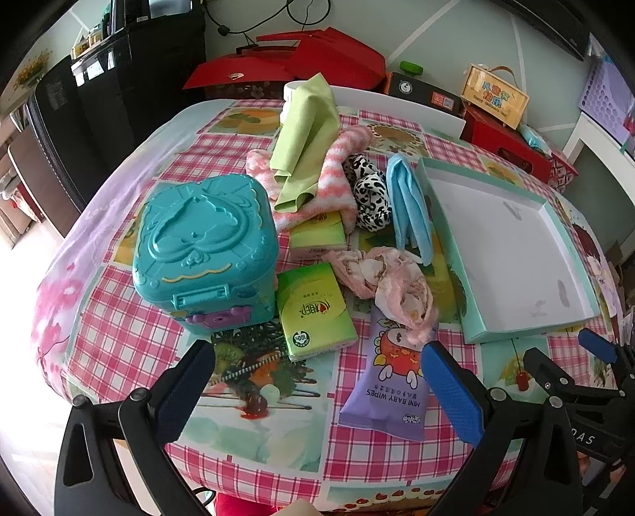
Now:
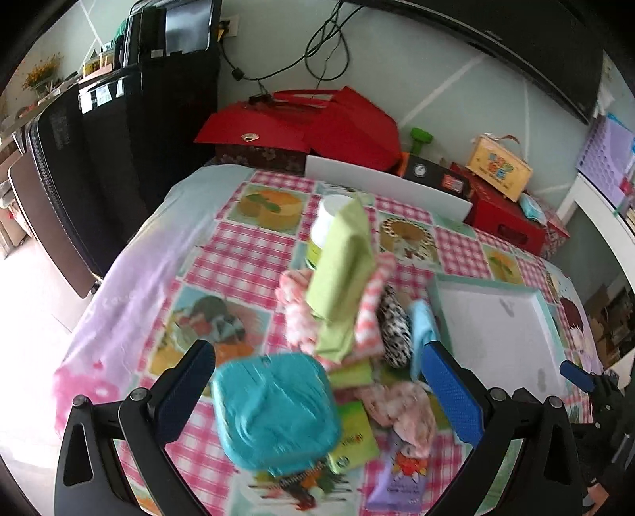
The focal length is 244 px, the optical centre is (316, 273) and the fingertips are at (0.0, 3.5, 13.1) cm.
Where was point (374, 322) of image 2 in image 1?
[340, 171]
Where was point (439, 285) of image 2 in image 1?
[427, 170]
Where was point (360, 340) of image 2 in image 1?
[322, 186]
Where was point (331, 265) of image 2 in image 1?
[291, 124]
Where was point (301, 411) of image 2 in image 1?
[221, 215]
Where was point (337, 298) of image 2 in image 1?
[297, 152]
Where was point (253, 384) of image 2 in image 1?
[180, 199]
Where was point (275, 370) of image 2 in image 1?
[207, 186]
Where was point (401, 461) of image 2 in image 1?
[389, 351]
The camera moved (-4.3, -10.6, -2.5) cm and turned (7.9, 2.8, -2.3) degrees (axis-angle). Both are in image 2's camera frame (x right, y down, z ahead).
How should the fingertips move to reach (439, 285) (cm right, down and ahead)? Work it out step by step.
Same point in image 1: (427, 170)
Lens distortion: too large to triangulate
Estimated depth ≈ 32.2 cm
Right of the camera ≈ 17.9 cm
Down from the camera ≈ 1.8 cm
From the fingertips = (right, down, depth) - fingertips = (17.9, 1.8, 32.2) - (0.0, 3.5, 13.1) = (17.9, -1.7, 19.1) cm
If I closed now, would that point be between the fingertips? no
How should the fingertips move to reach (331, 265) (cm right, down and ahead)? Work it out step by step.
Same point in image 1: (291, 124)
Lens distortion: too large to triangulate
Estimated depth ≈ 23.9 cm
Right of the camera = (x - centre x) × depth / focal length = (331 - 316) × 23.9 / 244 = 1.5 cm
Down from the camera = (y - centre y) × depth / focal length = (265 - 273) × 23.9 / 244 = -0.8 cm
From the fingertips = (right, down, depth) - fingertips = (1.5, -0.8, 23.9) - (0.0, 3.5, 13.1) = (1.5, -4.3, 10.8) cm
If I closed now, would that point be between the fingertips? no
